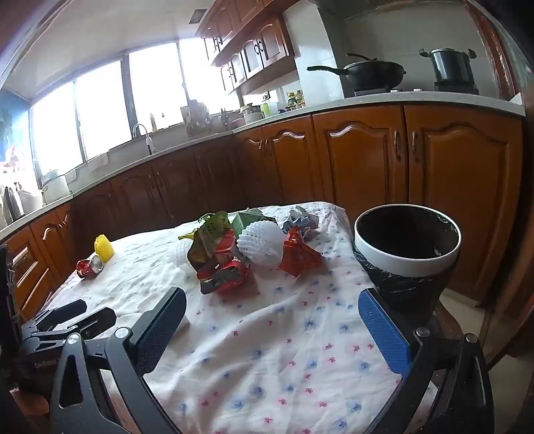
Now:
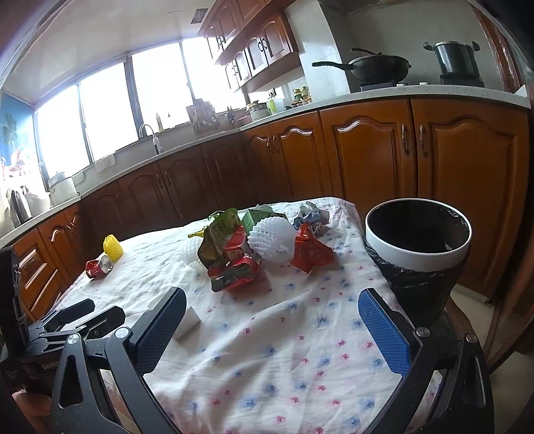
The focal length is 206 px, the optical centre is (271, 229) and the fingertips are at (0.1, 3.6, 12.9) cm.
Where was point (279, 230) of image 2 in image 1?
[268, 234]
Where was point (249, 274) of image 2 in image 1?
[238, 277]
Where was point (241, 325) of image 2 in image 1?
[229, 327]
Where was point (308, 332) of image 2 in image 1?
[296, 335]
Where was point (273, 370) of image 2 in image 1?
[261, 372]
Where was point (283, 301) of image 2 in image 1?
[272, 305]
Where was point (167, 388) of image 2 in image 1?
[157, 388]
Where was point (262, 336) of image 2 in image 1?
[250, 338]
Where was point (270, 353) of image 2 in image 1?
[258, 355]
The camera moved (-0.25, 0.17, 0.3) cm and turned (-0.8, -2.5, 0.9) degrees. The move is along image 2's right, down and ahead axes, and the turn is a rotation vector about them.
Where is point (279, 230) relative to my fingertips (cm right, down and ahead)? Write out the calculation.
Same point in image 1: (268, 234)
Lens distortion: small
With the camera's turn undone = (268, 234) rotated by (0.8, 2.5, -0.9) degrees = (277, 231)
Shift in x = 277 − 279 = -2 px, too small to triangulate
Estimated depth ≈ 30.2 cm
Right of the camera ≈ 1.3 cm
Down from the camera ≈ 0.3 cm
Offset = (right, down, depth) − fingertips = (1.3, 0.3, 30.2) − (0.1, 3.6, 12.9) = (1.2, -3.3, 17.3) cm
Between the fingers? no
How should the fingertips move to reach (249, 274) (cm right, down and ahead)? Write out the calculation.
Same point in image 1: (238, 277)
Lens distortion: small
With the camera's turn undone = (238, 277) rotated by (0.8, 2.5, -0.9) degrees = (248, 274)
Shift in x = 248 − 249 = -1 px, too small to triangulate
Estimated depth ≈ 26.4 cm
Right of the camera ≈ -2.8 cm
Down from the camera ≈ 6.0 cm
Offset = (right, down, depth) − fingertips = (-2.8, 6.0, 26.4) − (0.1, 3.6, 12.9) = (-2.9, 2.4, 13.5) cm
Between the fingers? no
